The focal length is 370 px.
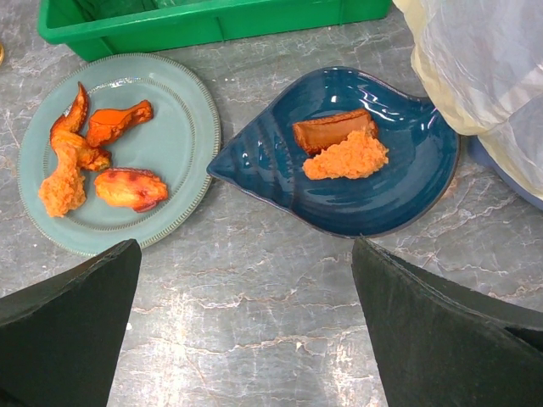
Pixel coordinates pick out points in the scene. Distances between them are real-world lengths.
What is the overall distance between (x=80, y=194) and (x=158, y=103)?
0.123m

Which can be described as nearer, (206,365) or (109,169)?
(206,365)

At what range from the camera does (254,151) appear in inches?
13.47

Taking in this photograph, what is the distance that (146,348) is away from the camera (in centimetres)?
32.7

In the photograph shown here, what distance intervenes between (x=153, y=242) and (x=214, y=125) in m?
0.125

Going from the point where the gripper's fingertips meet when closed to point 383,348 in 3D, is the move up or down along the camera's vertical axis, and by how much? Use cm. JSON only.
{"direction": "down", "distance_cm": 2.9}

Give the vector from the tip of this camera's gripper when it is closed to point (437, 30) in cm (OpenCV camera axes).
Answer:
(11.1, -12.2, 7.9)

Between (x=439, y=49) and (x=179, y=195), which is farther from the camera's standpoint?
(x=179, y=195)

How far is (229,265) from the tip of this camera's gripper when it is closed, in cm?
19.6

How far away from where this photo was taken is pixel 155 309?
33.5 centimetres

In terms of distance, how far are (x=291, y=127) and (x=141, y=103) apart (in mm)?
156

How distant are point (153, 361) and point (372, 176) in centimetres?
25.7

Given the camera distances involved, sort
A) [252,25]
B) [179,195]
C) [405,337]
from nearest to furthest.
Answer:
[405,337] < [179,195] < [252,25]

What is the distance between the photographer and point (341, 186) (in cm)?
33.2

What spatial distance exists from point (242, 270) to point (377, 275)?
0.224 metres

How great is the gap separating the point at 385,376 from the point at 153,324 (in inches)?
10.40

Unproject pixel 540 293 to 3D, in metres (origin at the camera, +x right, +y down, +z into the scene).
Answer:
(0.216, 0.073, 0.307)

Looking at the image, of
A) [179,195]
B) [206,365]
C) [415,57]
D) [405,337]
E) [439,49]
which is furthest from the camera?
[179,195]

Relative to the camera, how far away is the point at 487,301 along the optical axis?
0.088 metres

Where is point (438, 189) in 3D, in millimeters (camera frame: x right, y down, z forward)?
(134, -11, 305)

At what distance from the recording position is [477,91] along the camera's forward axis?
8.56 inches

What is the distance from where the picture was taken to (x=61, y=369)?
8.5cm

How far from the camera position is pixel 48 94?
38.6 cm

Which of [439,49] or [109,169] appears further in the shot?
[109,169]

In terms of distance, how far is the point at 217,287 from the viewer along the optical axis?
1.098 ft

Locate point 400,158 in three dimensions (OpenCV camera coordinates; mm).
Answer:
(111, -39, 327)

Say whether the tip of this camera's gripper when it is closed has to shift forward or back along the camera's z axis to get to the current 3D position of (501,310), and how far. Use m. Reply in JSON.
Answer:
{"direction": "back", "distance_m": 0.070}
